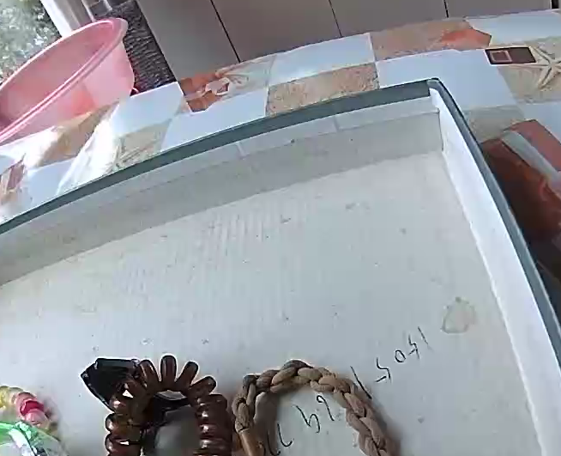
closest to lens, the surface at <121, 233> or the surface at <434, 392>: the surface at <434, 392>
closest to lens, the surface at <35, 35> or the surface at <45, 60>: the surface at <45, 60>
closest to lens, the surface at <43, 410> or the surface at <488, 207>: the surface at <488, 207>
